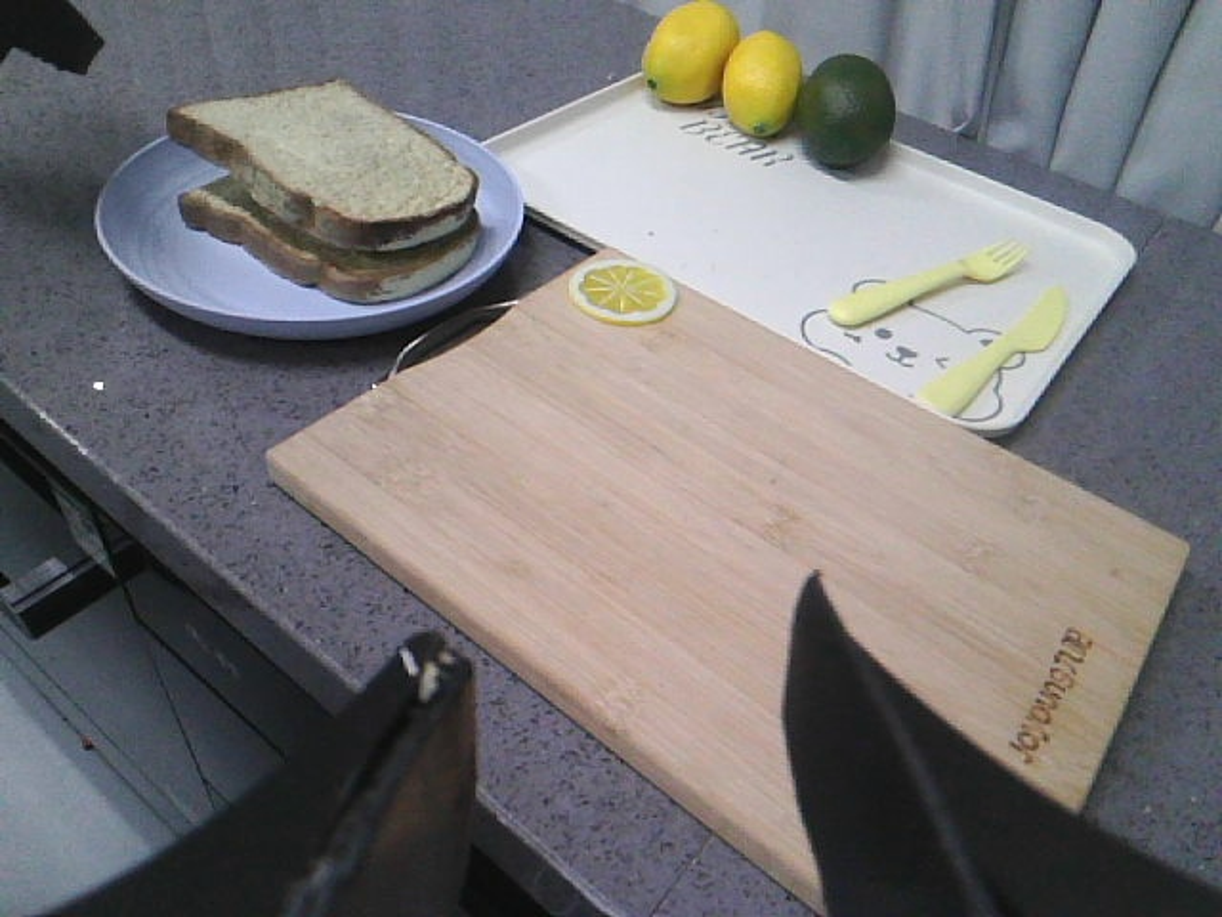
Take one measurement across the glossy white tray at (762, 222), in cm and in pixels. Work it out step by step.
Real size ≈ 37.5 cm
Edge pixels: (574, 103), (1076, 345)
Size in pixels = √((1076 - 574)² + (345 - 103)²) = 557 px
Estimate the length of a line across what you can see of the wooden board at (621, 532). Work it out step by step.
Real size ≈ 32.7 cm
Edge pixels: (358, 399), (1094, 772)
Size in pixels = √((1094 - 358)² + (772 - 399)²) = 825 px
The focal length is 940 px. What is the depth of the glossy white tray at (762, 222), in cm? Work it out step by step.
Distance = focal length · real size / size in pixels = 940 · 37.5 / 557 = 63.3 cm
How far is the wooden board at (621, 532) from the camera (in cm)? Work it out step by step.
Distance = focal length · real size / size in pixels = 940 · 32.7 / 825 = 37.3 cm
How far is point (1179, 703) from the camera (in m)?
0.375
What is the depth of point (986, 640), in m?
0.365
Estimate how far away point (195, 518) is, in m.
0.389
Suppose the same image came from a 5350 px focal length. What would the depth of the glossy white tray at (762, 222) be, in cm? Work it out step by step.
Distance = focal length · real size / size in pixels = 5350 · 37.5 / 557 = 360.2 cm
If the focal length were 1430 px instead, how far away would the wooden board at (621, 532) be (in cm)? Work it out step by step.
Distance = focal length · real size / size in pixels = 1430 · 32.7 / 825 = 56.7 cm
